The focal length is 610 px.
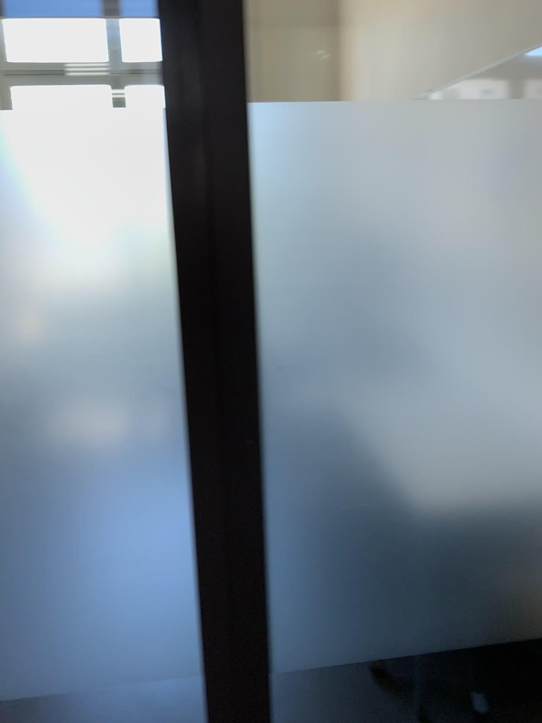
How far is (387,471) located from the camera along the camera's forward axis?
1.31 metres

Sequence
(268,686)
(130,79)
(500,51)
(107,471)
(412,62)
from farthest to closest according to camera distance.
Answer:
(412,62), (500,51), (268,686), (107,471), (130,79)

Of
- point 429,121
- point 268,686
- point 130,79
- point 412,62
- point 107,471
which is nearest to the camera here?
point 130,79

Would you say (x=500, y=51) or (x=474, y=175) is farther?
(x=500, y=51)

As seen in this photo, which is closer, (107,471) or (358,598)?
(107,471)

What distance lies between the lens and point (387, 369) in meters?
1.26

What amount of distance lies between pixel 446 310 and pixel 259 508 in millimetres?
561

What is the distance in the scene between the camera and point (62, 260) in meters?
1.14

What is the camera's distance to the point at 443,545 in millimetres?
1379

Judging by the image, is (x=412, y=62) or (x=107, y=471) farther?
(x=412, y=62)

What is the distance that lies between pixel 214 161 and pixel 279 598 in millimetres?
939

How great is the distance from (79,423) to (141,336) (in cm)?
22

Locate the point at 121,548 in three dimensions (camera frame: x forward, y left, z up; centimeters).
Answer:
(131, 32, -42)

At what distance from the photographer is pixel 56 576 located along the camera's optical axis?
4.28 ft

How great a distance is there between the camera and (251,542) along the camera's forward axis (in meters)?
1.29

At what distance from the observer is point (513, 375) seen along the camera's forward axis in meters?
1.30

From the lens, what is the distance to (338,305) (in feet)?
3.98

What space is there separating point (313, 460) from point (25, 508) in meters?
0.61

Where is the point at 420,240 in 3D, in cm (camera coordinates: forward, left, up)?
(120, -30, 22)

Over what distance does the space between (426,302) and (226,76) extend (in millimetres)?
574

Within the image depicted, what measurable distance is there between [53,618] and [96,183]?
93 centimetres

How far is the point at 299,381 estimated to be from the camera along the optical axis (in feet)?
4.07

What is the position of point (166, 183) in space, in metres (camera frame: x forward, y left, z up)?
(1.13, 0.19, 0.32)
